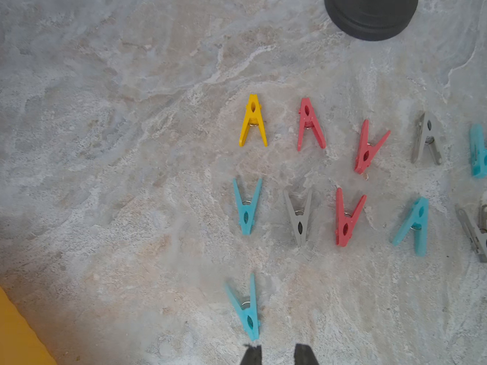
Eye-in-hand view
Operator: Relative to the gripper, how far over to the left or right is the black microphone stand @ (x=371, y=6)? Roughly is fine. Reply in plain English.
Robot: 106 millimeters right, more or less.
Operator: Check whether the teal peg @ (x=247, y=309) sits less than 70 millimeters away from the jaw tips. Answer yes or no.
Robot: No.
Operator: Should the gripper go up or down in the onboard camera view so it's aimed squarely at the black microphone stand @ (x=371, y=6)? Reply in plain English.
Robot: Nudge it up.
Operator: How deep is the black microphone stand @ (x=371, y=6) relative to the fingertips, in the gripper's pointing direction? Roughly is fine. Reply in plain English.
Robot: Still 298 millimeters.
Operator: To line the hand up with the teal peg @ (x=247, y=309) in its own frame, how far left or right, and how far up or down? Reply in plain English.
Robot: The gripper should go 30 millimeters left and 90 millimeters down.
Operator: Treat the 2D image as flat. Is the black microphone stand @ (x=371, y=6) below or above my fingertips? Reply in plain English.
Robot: In the 2D image, the black microphone stand @ (x=371, y=6) is above the fingertips.
